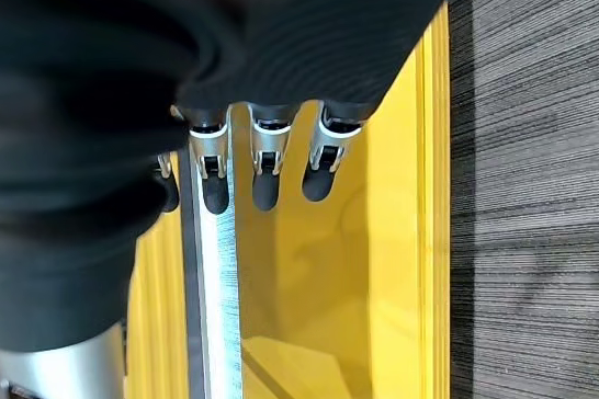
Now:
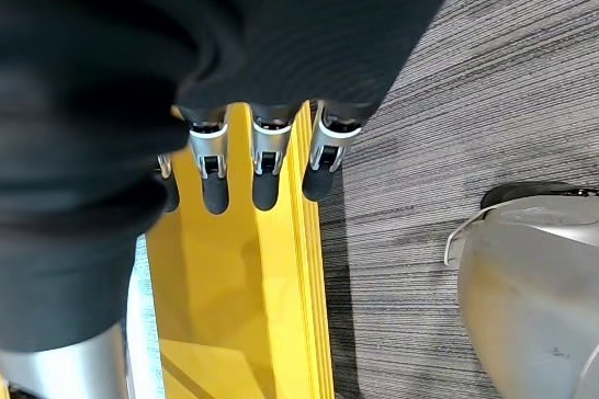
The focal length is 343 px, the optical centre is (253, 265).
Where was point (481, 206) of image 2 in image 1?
out of view
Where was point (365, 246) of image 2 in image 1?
[501, 246]
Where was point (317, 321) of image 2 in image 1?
[439, 331]
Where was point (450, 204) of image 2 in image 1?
out of view
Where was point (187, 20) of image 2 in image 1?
on the gripper
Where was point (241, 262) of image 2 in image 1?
[344, 255]
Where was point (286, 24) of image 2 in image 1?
on the gripper
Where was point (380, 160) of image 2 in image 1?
[530, 141]
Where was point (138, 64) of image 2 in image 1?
on the gripper
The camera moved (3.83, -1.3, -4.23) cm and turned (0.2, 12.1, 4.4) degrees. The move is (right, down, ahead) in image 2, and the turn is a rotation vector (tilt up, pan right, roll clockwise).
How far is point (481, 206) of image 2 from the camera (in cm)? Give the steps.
In image 1: out of view, so can't triangulate
Depth by eye ≈ 44.9 cm
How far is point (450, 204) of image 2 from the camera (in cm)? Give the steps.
In image 1: out of view, so can't triangulate
Depth by eye ≈ 46.9 cm
